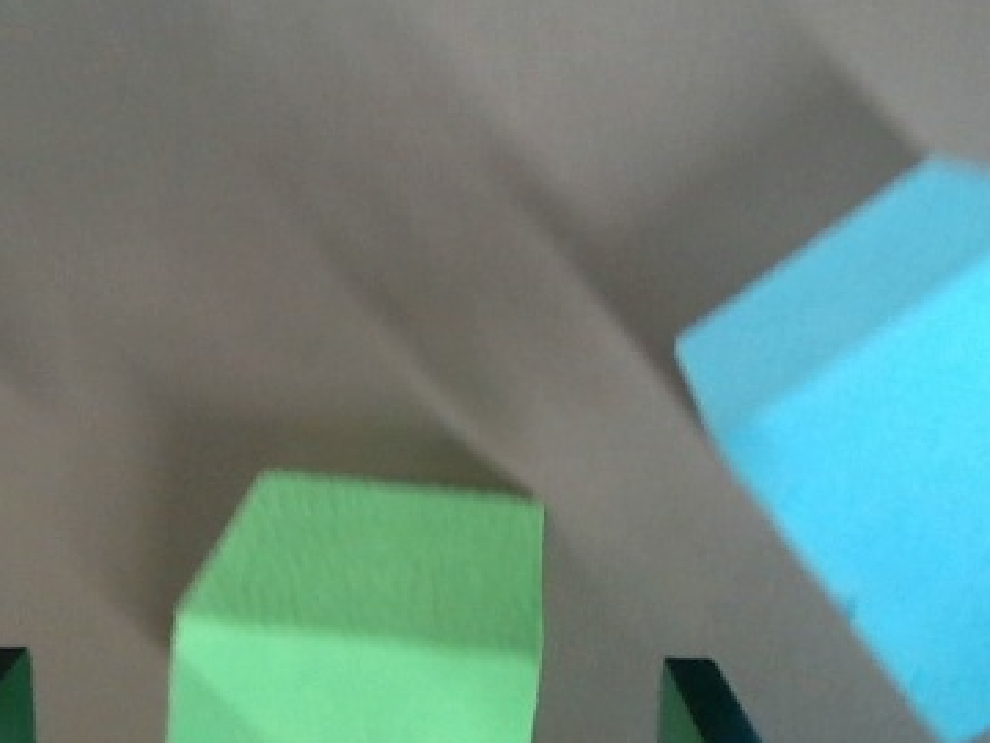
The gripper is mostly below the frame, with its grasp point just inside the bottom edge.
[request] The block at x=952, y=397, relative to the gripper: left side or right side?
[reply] right
